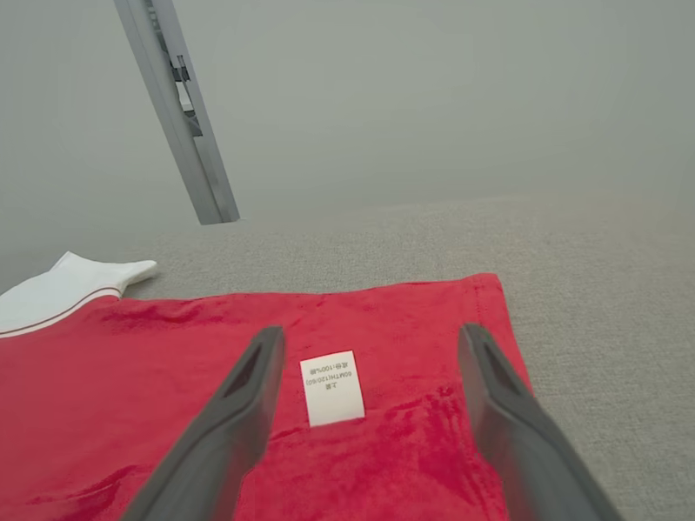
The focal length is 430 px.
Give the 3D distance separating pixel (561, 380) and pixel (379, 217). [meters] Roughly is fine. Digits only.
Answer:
0.25
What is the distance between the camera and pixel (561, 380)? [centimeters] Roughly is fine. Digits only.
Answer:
21
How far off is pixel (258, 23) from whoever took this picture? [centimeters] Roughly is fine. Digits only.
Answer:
61
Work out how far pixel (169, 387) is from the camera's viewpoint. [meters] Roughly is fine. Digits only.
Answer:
0.24
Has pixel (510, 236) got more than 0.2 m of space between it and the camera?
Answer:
yes
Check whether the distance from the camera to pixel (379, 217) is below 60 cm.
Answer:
yes
